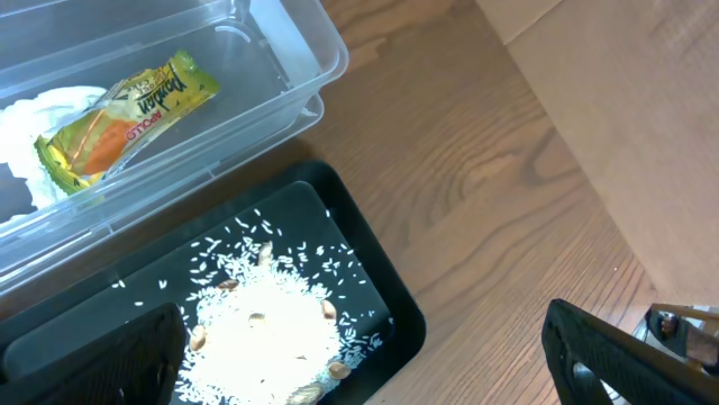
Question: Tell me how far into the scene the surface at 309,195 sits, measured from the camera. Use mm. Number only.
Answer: 331

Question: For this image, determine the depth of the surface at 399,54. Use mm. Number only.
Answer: 405

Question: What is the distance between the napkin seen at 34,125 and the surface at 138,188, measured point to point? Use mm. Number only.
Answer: 75

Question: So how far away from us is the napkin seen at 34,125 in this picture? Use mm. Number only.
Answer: 240

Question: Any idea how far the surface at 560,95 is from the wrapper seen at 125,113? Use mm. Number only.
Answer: 461

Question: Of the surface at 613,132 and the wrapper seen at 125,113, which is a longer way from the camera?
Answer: surface at 613,132

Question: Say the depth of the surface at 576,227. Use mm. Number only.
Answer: 453

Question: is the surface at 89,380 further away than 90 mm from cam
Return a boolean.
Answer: False

